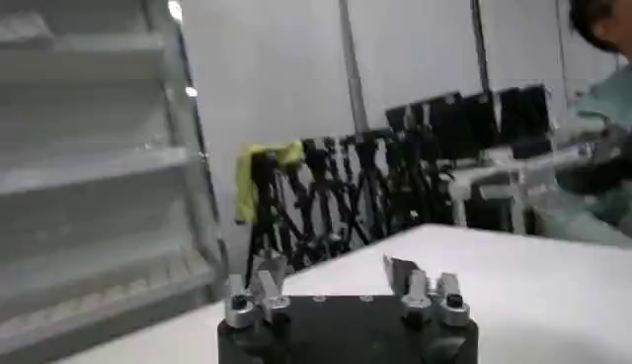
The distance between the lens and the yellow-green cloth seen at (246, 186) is 3.9 ft.
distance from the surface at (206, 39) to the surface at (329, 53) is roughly 2.3 ft
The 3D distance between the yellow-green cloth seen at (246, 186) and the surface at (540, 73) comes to 9.8 ft.
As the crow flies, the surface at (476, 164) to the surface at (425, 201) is 2.0 ft.
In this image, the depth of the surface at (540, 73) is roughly 9.5 ft.
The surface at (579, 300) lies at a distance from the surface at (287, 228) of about 2.8 ft.
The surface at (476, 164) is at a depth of 6.3 ft.
